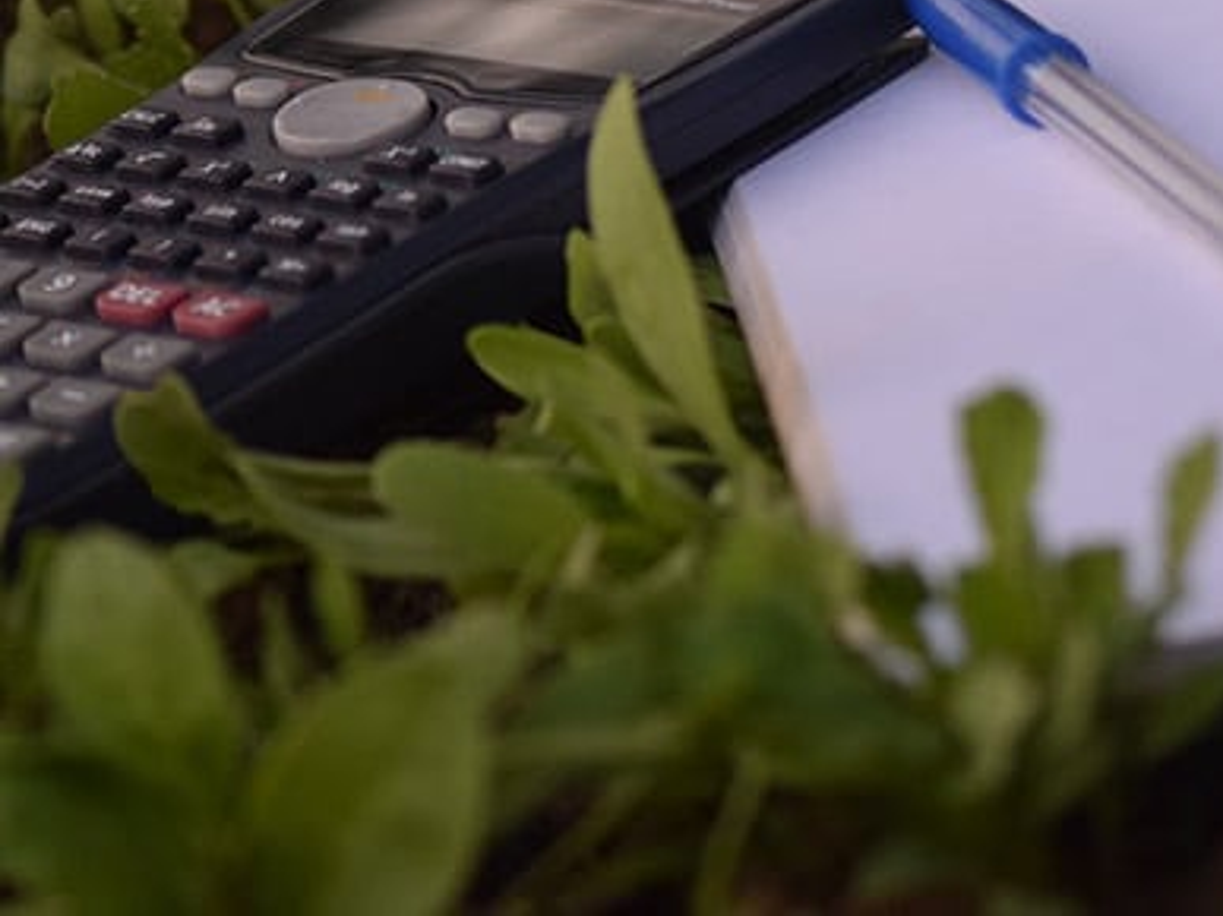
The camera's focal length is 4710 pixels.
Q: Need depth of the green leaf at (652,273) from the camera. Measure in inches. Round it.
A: 31 in
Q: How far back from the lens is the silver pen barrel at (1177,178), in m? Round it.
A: 0.80 m
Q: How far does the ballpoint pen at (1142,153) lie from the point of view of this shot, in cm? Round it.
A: 81 cm
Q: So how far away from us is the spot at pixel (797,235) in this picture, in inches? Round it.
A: 32 in
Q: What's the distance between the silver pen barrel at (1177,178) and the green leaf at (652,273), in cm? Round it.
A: 9 cm
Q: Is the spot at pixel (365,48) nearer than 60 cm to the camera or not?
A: nope
